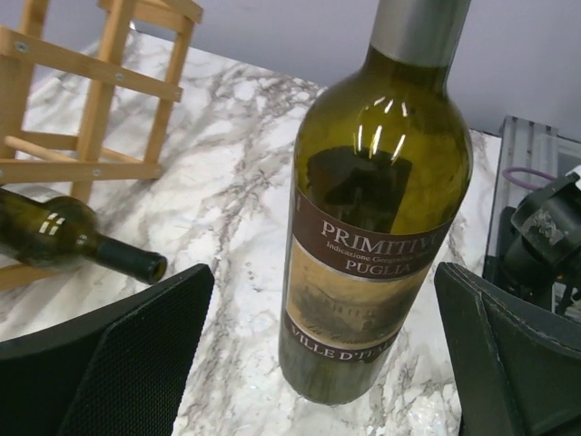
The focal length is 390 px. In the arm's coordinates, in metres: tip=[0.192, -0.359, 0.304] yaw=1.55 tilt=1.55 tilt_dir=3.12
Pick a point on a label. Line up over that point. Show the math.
Label: at (359, 268)
Where the gripper would land: (315, 347)
Offset right in the image ≈ 0.015 m
Offset up in the image ≈ 0.008 m
Image right, in the arm's axes = (cos(yaw), sin(yaw)) = (cos(1.55), sin(1.55)) = (0.021, 1.000)
Image up, in the arm's axes = (-sin(yaw), cos(yaw)) = (-1.000, 0.021)
Move = offset right * image right + offset up * image up = 0.015 * (0.021, 1.000) + 0.008 * (-1.000, 0.021) = (-0.008, 0.015) m
New position = tip + move = (0.192, -0.359) + (-0.008, 0.015) = (0.184, -0.344) m
Length of the move = sqrt((-0.008)^2 + 0.015^2) = 0.017 m
Lined up to begin with (within 0.02 m)? 0.017 < 0.02, so yes
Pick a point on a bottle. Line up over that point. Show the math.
Bottle: at (382, 154)
Where the gripper would land: (315, 347)
Offset right in the image ≈ 0.018 m
Offset up in the image ≈ 0.023 m
Image right, in the arm's axes = (cos(yaw), sin(yaw)) = (cos(1.55), sin(1.55)) = (0.021, 1.000)
Image up, in the arm's axes = (-sin(yaw), cos(yaw)) = (-1.000, 0.021)
Move = offset right * image right + offset up * image up = 0.018 * (0.021, 1.000) + 0.023 * (-1.000, 0.021) = (-0.023, 0.018) m
New position = tip + move = (0.192, -0.359) + (-0.023, 0.018) = (0.169, -0.341) m
Length of the move = sqrt((-0.023)^2 + 0.018^2) = 0.029 m
Lined up to begin with (within 0.02 m)? 0.029 >= 0.02, so no
